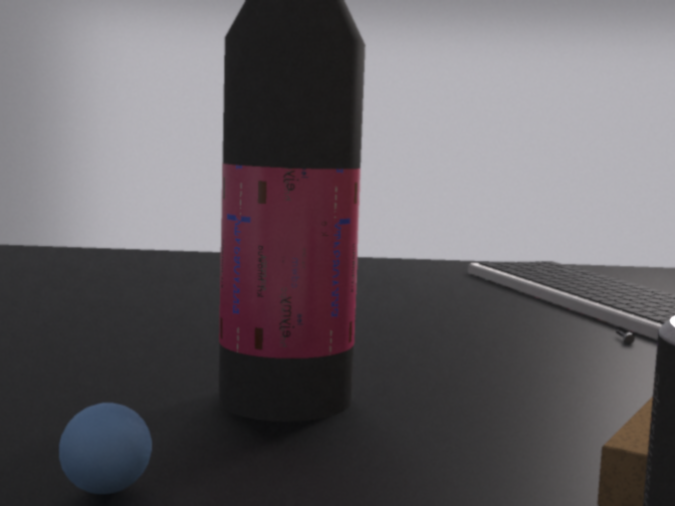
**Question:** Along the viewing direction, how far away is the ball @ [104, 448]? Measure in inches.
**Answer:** Looks like 15.8 inches.

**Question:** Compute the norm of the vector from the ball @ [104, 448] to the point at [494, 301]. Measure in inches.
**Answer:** That's roughly 24.2 inches.

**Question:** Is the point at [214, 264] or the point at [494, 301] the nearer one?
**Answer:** the point at [494, 301]

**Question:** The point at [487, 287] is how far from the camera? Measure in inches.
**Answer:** 40.8 inches from the camera.

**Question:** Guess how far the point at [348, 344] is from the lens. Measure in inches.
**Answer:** Roughly 21.8 inches.

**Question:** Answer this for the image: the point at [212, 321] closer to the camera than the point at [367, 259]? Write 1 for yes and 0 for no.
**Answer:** 1

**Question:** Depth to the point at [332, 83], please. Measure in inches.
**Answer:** It's roughly 20.2 inches from the lens.

